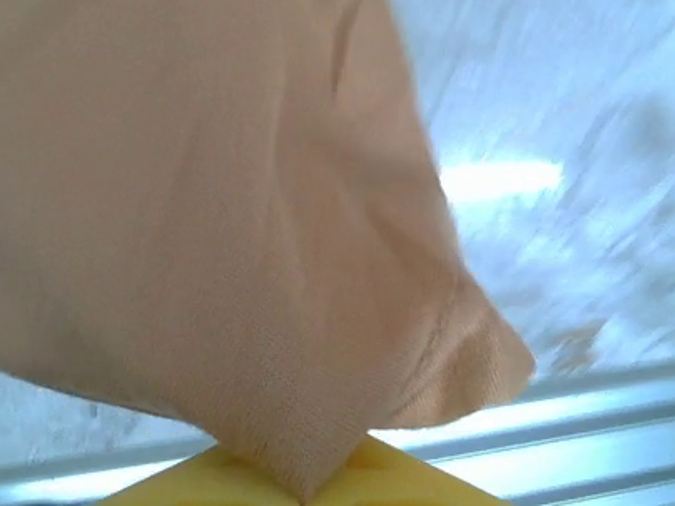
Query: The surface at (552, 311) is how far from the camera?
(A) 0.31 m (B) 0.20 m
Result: (B) 0.20 m
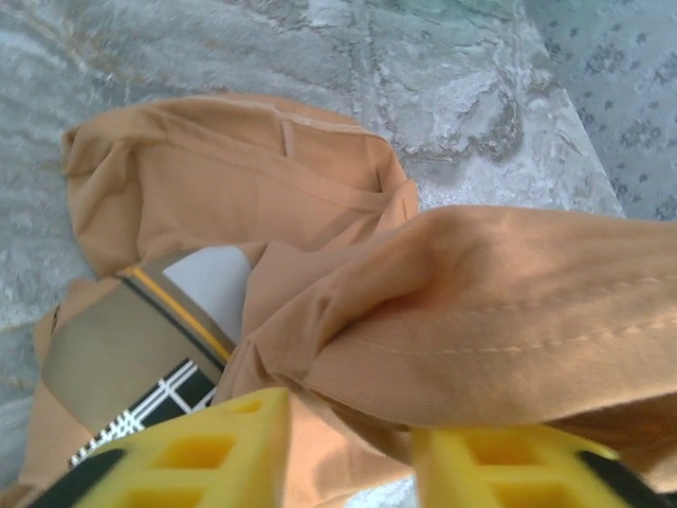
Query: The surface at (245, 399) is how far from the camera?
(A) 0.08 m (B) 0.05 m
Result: (A) 0.08 m
